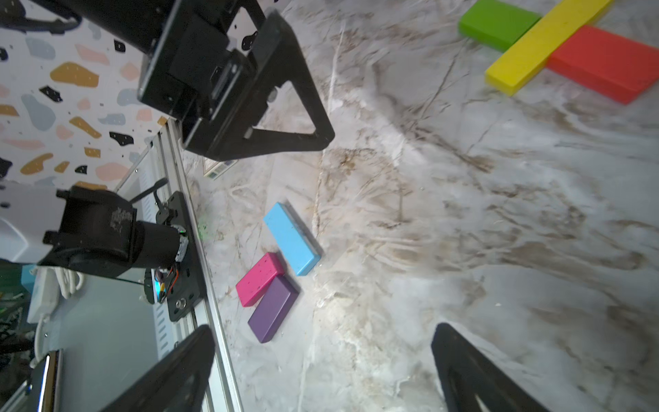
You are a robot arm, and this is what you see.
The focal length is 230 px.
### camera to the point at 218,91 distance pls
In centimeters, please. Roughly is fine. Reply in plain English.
The range from the camera to the point at 218,91 is 10 cm.

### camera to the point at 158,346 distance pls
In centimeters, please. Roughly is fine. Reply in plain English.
The range from the camera to the point at 158,346 is 34 cm.

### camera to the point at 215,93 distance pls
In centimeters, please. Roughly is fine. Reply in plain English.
The range from the camera to the point at 215,93 is 10 cm.

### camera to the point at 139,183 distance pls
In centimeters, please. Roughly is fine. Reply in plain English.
The range from the camera to the point at 139,183 is 51 cm.

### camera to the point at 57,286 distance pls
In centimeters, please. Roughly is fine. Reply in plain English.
The range from the camera to the point at 57,286 is 54 cm.

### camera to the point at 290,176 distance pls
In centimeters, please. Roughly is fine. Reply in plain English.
The range from the camera to the point at 290,176 is 30 cm.

